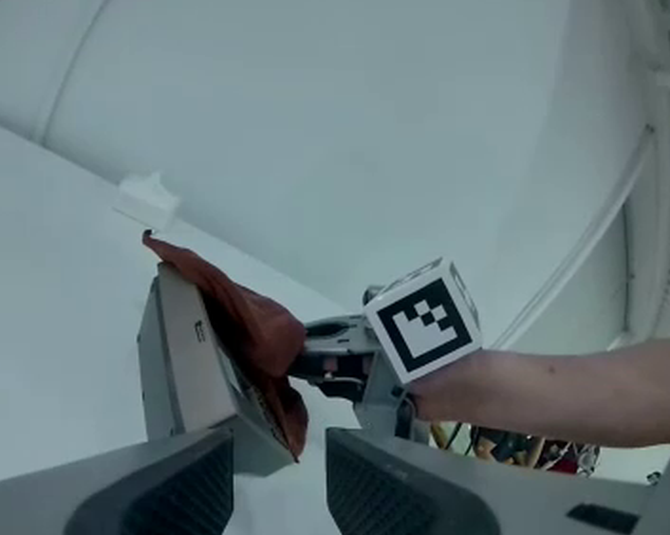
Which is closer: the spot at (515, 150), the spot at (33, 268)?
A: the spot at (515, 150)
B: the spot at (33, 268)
B: the spot at (33, 268)
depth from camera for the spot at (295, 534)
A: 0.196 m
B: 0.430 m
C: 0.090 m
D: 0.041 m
A: 0.196 m
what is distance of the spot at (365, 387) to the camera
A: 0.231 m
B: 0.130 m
A: 0.231 m
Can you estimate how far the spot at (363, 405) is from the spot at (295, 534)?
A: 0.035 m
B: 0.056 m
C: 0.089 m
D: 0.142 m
D: 0.142 m
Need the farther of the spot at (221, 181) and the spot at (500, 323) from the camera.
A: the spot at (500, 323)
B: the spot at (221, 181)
A: the spot at (500, 323)
